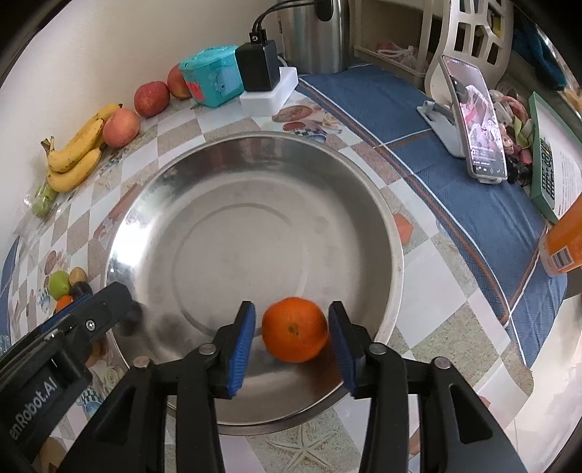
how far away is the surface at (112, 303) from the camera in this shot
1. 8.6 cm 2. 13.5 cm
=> 1
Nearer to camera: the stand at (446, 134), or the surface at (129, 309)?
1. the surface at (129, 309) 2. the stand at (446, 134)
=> 1
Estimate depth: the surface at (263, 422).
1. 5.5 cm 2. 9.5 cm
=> 2
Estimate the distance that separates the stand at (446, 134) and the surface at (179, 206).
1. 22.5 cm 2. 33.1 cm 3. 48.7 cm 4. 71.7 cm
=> 2
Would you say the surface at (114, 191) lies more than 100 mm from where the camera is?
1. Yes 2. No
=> 1
